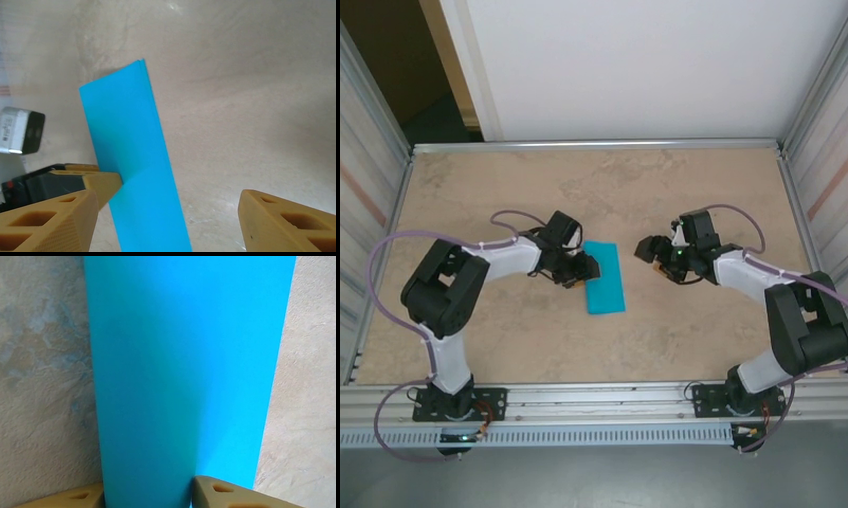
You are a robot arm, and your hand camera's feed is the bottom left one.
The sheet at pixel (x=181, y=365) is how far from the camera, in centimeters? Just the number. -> 7.9
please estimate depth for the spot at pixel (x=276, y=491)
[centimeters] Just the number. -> 17.4
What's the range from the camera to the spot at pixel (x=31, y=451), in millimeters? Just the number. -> 68
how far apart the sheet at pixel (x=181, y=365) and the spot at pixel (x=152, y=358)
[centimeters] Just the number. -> 1.2
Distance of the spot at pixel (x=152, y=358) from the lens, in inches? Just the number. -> 2.8
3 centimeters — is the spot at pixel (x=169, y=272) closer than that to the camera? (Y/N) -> N.
